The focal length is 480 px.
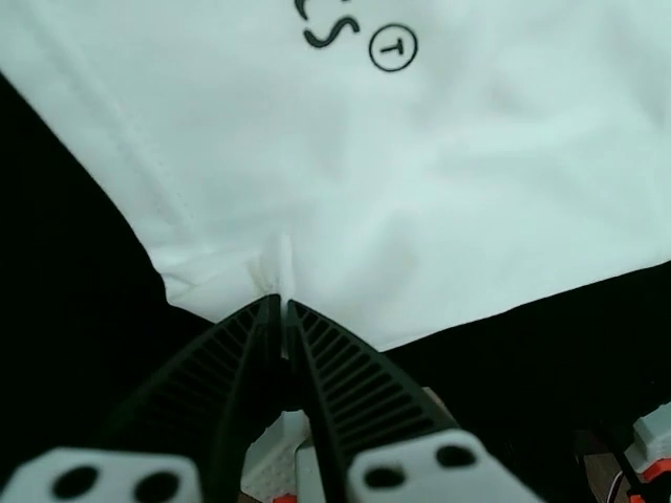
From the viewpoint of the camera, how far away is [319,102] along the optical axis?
0.469ft

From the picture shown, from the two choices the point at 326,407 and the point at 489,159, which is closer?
the point at 326,407

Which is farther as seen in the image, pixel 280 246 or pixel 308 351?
pixel 280 246

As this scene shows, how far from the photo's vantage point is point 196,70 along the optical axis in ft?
0.44

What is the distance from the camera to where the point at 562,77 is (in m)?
0.15

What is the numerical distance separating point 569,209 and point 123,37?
15.2 cm

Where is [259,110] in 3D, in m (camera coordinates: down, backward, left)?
(-0.040, -0.143, 0.019)

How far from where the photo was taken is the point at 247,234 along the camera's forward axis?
0.16 metres

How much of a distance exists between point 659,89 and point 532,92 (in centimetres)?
4.2

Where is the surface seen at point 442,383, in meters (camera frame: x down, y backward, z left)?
(0.058, -0.200, -0.050)

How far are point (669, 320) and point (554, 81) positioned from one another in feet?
0.35

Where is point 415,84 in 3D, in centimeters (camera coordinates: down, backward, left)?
(-4.8, -14.4, -2.8)

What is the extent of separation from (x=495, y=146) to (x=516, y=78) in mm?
21

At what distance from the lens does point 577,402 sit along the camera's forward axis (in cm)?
21.2

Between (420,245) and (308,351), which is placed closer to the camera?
(308,351)

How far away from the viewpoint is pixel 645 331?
187mm

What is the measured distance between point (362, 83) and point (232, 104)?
0.128ft

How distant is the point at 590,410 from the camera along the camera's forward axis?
0.709ft

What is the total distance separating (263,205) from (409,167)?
49 millimetres

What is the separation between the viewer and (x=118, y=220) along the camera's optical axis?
0.15 metres

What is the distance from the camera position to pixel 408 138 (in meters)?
0.15
